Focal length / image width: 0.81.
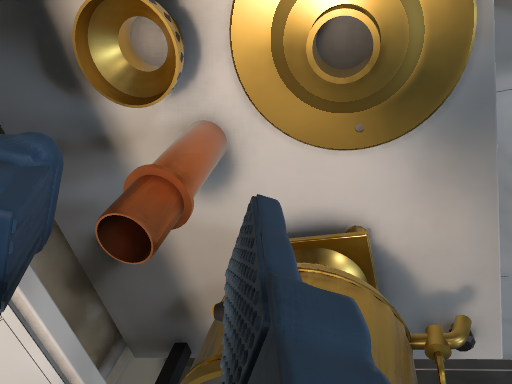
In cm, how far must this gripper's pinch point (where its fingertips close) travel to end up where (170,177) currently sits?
19.0

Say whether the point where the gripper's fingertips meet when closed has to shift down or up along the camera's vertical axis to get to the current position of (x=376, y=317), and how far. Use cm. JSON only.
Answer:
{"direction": "down", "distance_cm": 8.7}

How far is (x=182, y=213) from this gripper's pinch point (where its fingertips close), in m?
0.201

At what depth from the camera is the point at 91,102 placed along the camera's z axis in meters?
0.450

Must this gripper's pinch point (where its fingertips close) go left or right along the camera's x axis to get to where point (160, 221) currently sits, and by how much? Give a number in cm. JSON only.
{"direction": "left", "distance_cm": 6.1}

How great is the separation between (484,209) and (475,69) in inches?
5.46

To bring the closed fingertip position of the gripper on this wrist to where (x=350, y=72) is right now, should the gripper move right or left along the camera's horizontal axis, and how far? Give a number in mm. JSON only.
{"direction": "right", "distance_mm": 87}

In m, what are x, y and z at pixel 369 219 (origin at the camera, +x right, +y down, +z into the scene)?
(0.120, 0.029, 0.443)

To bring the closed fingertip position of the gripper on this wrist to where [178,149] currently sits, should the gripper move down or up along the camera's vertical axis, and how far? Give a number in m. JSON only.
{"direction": "up", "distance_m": 0.051}

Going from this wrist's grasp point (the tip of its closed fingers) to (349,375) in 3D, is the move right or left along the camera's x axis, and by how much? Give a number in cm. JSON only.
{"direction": "right", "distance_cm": 2.1}

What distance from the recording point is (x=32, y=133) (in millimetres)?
116

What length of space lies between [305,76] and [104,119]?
0.226 metres

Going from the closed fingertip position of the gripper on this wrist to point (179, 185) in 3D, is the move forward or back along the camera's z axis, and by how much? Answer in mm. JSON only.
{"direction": "forward", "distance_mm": 181}

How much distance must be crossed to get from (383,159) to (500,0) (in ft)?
2.651

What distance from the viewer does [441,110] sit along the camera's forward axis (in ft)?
1.217

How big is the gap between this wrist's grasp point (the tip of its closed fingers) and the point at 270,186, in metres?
0.308

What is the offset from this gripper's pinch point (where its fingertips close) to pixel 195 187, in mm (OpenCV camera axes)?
(-44, -18, 211)

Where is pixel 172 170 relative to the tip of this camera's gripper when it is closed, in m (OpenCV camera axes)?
(-0.058, -0.031, 0.181)

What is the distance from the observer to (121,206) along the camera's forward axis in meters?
0.286

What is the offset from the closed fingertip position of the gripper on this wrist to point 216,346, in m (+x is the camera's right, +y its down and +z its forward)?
(-0.024, 0.104, 0.179)
